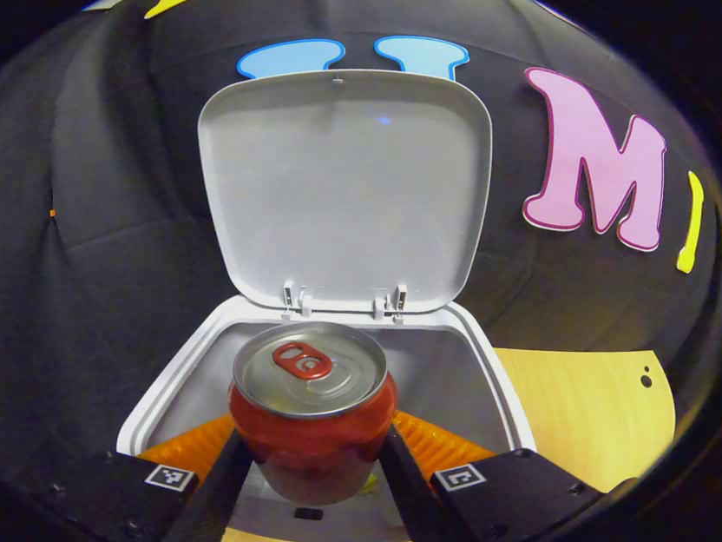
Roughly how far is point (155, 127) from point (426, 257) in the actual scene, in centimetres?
~53.6 cm
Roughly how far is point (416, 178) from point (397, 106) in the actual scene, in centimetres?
~5.5 cm
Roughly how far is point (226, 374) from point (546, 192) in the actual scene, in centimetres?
~48.1 cm
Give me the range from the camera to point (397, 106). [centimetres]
Maybe 14.0 cm.
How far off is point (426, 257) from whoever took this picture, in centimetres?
Estimated at 20.3 cm.
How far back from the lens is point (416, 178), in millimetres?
170 mm, roughly.
